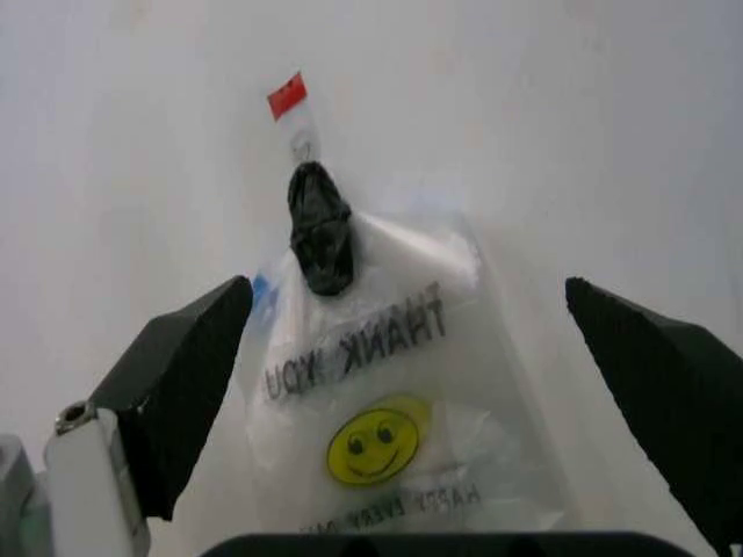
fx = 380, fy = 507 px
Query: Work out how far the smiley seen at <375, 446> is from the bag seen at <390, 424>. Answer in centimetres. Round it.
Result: Approximately 3 centimetres.
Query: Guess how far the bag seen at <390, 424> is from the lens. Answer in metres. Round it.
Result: Approximately 0.42 metres.
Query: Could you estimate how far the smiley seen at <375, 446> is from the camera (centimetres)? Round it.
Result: Approximately 42 centimetres.
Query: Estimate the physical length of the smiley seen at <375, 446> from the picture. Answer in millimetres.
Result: Approximately 129 millimetres.
